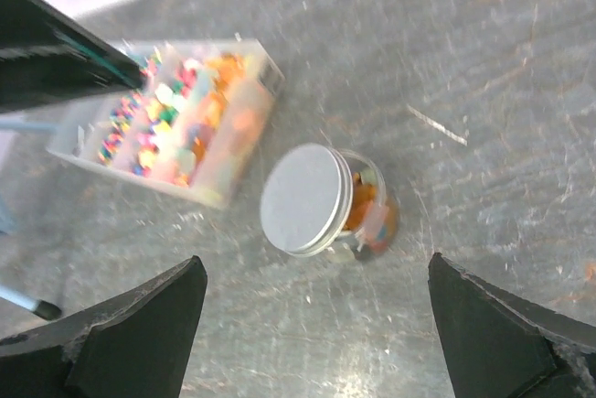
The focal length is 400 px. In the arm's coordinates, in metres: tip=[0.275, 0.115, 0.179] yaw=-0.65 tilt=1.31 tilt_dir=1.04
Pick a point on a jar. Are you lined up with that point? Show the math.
Jar: at (328, 206)
Where the gripper would land, going straight down: (414, 325)
Error right in the image ~ -0.035 m
Error up in the image ~ 0.073 m
Image right, in the arm's axes = (cos(yaw), sin(yaw)) = (cos(-0.65), sin(-0.65)) = (0.796, -0.605)
Image up, in the arm's axes = (-sin(yaw), cos(yaw)) = (0.605, 0.796)
Move = error right * image right + error up * image up = -0.035 * (0.796, -0.605) + 0.073 * (0.605, 0.796) = (0.016, 0.079) m
Goal = tip + move = (0.275, 0.115) + (0.016, 0.079) = (0.291, 0.194) m
Length of the move = sqrt(0.016**2 + 0.079**2) = 0.081 m
Lined up (within 0.02 m)? 0.081 >= 0.02, so no
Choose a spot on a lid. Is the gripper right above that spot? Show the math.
Lid: at (309, 187)
Where the gripper would land, going straight down: (414, 325)
Error right in the image ~ -0.052 m
Error up in the image ~ 0.093 m
Image right, in the arm's axes = (cos(yaw), sin(yaw)) = (cos(-0.65), sin(-0.65)) = (0.796, -0.605)
Image up, in the arm's axes = (-sin(yaw), cos(yaw)) = (0.605, 0.796)
Move = error right * image right + error up * image up = -0.052 * (0.796, -0.605) + 0.093 * (0.605, 0.796) = (0.015, 0.105) m
Goal = tip + move = (0.275, 0.115) + (0.015, 0.105) = (0.290, 0.220) m
Length of the move = sqrt(0.015**2 + 0.105**2) = 0.106 m
Lined up (within 0.02 m)? 0.106 >= 0.02, so no
